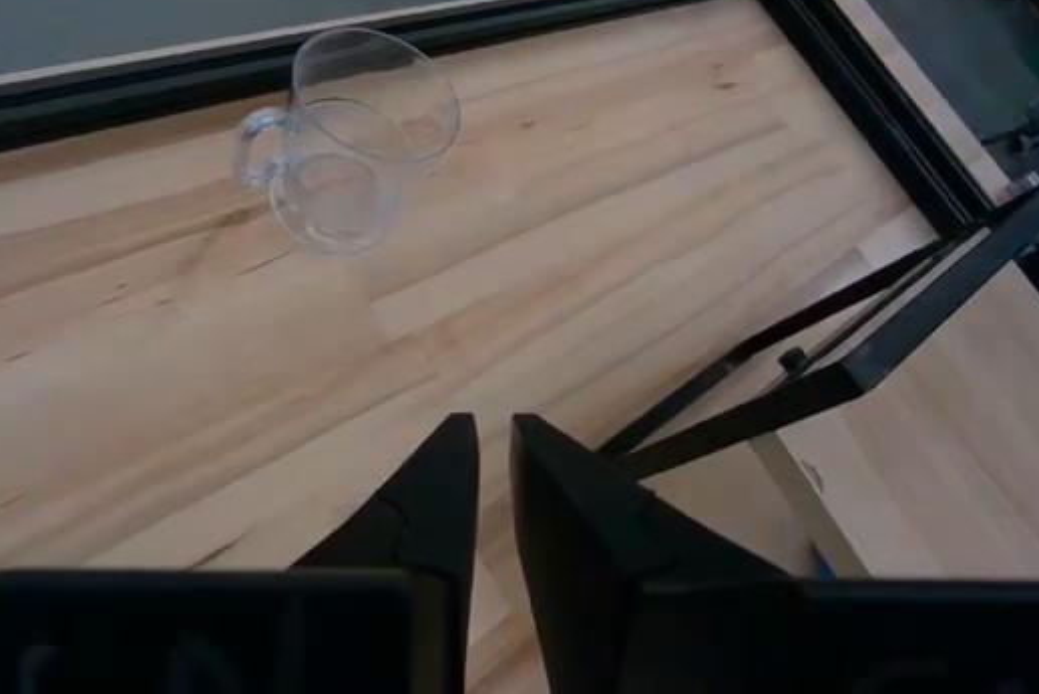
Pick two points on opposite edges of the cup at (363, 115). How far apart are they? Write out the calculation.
Real size ≈ 10.5 cm
Endpoints: (282, 221), (415, 49)
Apparent size = √((415 - 282)² + (221 - 49)²) = 217 px
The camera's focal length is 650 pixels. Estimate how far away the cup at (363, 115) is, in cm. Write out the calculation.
Distance from the camera = focal length × real size / apparent size = 650 × 10.5 / 217 = 31.5 cm
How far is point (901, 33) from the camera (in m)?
2.669
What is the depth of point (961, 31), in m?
2.914
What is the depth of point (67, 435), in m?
0.254
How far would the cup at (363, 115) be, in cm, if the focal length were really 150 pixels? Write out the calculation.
Distance from the camera = focal length × real size / apparent size = 150 × 10.5 / 217 = 7.3 cm
